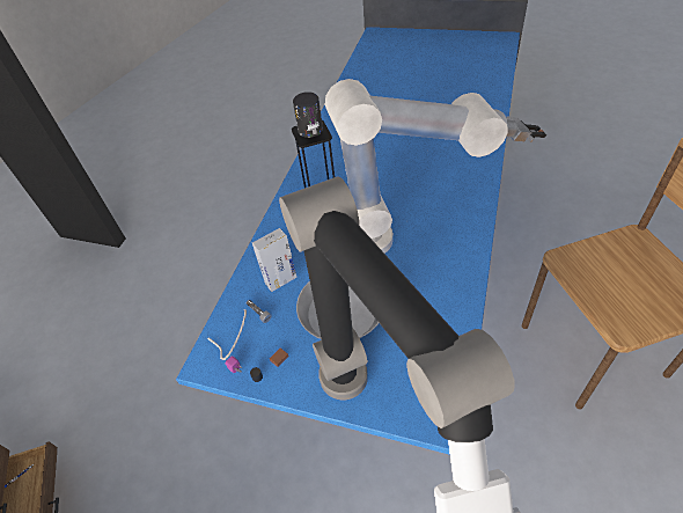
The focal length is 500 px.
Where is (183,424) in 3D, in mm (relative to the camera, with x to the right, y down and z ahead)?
(-638, 677, 1994)

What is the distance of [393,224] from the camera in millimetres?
1571

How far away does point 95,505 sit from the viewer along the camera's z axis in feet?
5.96

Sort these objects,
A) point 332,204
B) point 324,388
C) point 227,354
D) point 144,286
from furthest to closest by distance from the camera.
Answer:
point 144,286 → point 227,354 → point 324,388 → point 332,204

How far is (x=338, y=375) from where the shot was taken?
1128 millimetres

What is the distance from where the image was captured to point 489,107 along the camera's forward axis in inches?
46.79

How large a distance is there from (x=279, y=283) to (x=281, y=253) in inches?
4.49

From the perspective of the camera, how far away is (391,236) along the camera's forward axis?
1491mm

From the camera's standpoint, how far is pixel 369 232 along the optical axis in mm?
1415

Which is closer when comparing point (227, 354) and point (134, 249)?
point (227, 354)

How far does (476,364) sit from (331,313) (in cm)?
39.6

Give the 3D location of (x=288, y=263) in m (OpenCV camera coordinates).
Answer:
(-0.149, 0.020, 1.402)

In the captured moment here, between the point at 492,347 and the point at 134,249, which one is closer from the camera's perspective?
the point at 492,347

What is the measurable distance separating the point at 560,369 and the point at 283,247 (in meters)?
1.32

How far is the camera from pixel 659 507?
1.67 m

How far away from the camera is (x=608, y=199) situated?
260.7 centimetres

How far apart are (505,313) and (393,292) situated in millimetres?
1692
